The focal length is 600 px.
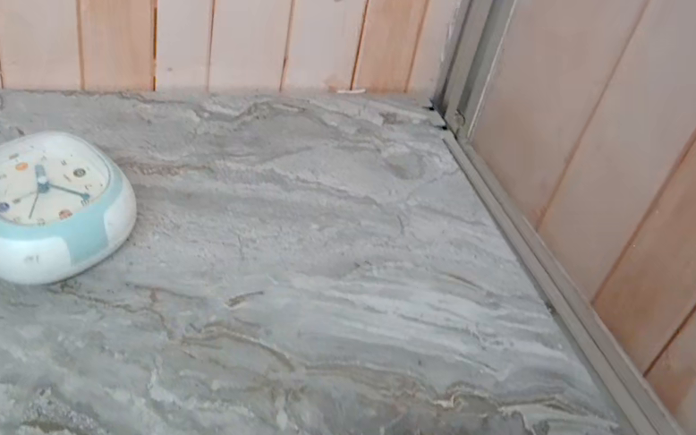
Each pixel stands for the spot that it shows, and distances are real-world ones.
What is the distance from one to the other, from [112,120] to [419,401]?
0.290 m

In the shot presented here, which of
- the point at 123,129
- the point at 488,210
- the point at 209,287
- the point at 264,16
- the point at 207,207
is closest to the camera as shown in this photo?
the point at 209,287

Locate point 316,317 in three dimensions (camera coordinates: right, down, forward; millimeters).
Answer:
(-22, 51, 348)

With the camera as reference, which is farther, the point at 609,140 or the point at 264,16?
the point at 264,16

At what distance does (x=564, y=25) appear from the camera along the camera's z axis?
0.487 metres

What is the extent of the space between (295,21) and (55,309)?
0.322 m

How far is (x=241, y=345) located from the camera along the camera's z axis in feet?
1.057

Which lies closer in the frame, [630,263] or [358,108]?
[630,263]

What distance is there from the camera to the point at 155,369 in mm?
298

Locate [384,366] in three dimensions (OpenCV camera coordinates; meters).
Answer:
(0.014, 0.071, 0.335)

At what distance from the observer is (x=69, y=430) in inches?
10.44

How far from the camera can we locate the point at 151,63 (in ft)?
1.658

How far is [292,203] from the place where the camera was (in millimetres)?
412

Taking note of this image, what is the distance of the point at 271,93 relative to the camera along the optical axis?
1.827 ft

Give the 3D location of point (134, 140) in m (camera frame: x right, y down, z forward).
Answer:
(-0.162, -0.053, 0.427)

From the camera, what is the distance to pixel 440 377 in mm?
339

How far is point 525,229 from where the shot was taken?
52.2cm

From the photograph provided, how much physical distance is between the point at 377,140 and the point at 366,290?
15.2cm

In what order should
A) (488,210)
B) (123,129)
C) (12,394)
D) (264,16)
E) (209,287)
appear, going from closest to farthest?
(12,394)
(209,287)
(123,129)
(488,210)
(264,16)

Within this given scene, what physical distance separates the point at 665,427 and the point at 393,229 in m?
0.182

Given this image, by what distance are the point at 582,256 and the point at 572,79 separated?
0.121 meters

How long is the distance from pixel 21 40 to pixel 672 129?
476 mm

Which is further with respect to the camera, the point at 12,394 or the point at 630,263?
the point at 630,263
